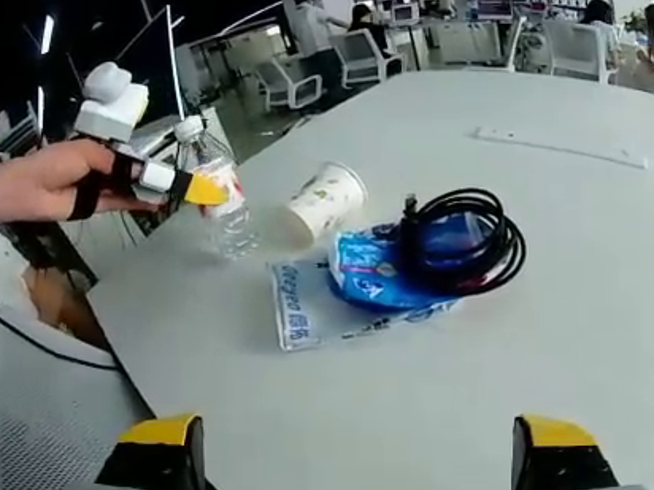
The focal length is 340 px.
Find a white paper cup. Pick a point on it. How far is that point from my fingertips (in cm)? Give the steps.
Where the fingertips would meet: at (376, 408), depth ≈ 12.8 cm
White paper cup: at (335, 192), depth ≈ 35.0 cm
Ahead = object depth − fingertip depth = 35.0 − 12.8 = 22.2 cm
Right of the fingertips ≈ -2.5 cm
Down from the fingertips ≈ -13.9 cm
Total distance = √(ahead² + right² + down²) = √(22.2² + (-2.5)² + (-13.9)²) = 26.3 cm
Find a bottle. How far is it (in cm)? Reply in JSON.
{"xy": [203, 154], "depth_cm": 31.9}
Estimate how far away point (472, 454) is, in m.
0.170
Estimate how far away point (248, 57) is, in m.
4.249
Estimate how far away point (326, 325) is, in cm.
26.8
